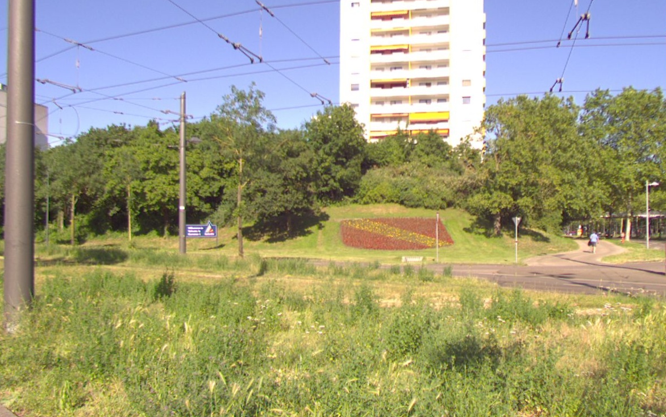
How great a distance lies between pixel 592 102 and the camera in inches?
2900

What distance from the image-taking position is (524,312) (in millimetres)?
8868

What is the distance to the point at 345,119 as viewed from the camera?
5283 centimetres

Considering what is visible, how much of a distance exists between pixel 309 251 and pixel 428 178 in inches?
695

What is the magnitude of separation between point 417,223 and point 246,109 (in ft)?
87.1

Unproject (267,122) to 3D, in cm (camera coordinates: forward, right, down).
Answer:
(2541, -285, -369)

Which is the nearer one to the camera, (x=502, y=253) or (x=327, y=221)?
(x=502, y=253)

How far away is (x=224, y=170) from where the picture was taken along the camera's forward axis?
56798mm

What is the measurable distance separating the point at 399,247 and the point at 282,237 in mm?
11117

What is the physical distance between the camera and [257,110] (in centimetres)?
2498

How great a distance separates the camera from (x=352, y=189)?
2127 inches

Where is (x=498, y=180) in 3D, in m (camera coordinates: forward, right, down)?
(43.25, 12.85, -2.11)

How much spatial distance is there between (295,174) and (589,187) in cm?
4443

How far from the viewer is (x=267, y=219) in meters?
44.0

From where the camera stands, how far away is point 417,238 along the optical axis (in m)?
45.5

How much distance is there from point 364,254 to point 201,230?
1391cm

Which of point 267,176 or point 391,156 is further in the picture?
point 391,156

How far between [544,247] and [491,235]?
491cm

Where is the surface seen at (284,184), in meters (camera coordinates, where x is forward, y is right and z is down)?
(45.40, -3.75, -1.89)

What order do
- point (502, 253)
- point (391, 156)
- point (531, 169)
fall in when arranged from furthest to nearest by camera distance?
point (391, 156) > point (531, 169) > point (502, 253)

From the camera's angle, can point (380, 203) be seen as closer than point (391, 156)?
Yes

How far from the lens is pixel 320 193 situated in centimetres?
5488

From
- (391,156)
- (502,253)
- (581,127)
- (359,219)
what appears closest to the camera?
(502,253)
